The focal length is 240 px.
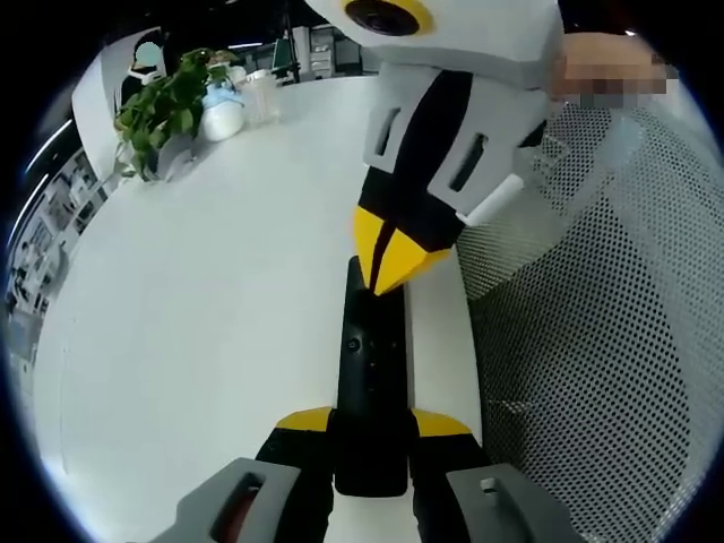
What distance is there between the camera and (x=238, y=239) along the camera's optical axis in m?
0.203

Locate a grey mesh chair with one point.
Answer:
[588, 339]

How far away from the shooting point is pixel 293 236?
0.200 m

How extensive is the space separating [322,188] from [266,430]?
0.766 ft

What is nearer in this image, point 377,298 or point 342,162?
point 377,298

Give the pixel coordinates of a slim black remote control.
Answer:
[371, 373]

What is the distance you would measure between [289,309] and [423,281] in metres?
0.100

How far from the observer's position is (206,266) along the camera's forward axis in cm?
18.6

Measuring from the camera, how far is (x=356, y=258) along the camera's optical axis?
16.7 cm

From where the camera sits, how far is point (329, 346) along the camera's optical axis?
0.486 feet

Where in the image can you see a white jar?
(223, 113)

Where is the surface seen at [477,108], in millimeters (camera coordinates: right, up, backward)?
(38, 66, -62)

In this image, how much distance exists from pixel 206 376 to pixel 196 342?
0.103 feet

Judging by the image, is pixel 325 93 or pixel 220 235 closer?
pixel 220 235

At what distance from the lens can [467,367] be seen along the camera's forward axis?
139mm

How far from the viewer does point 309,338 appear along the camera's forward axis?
151 mm

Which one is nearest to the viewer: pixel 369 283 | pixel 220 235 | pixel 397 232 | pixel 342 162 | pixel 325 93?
pixel 397 232

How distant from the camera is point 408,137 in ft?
0.291

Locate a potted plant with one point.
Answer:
[170, 108]

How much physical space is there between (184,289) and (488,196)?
24.3 centimetres

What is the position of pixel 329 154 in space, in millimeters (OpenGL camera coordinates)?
(-62, 189, -289)
